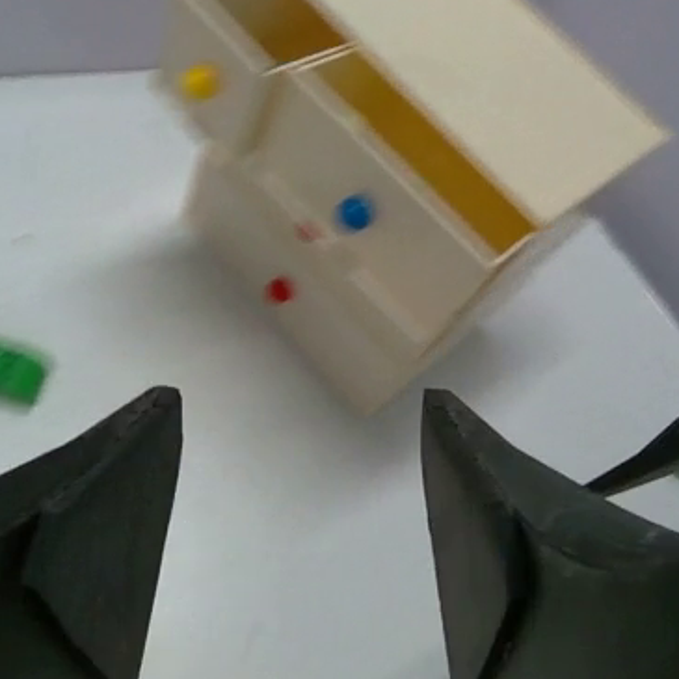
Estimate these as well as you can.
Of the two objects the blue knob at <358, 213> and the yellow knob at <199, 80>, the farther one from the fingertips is the yellow knob.
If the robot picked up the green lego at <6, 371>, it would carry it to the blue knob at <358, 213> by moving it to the right in the frame.
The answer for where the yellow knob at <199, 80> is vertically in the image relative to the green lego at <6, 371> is up.
